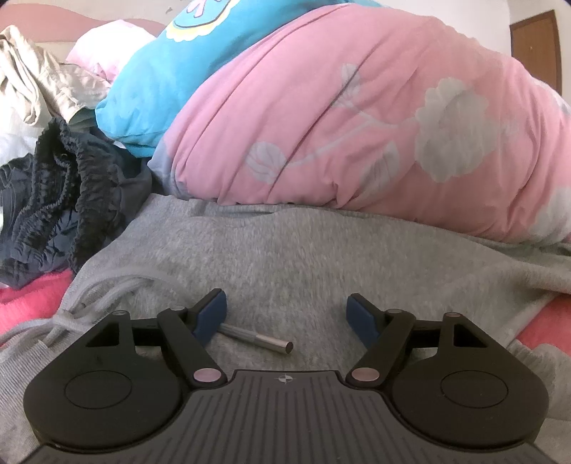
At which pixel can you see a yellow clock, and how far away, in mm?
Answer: I don't see the yellow clock anywhere in the frame.
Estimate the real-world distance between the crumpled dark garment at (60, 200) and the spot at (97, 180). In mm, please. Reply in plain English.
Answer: Close to 41mm.
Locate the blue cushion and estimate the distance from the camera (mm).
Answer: (171, 71), 228mm
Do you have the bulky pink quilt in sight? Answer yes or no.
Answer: yes
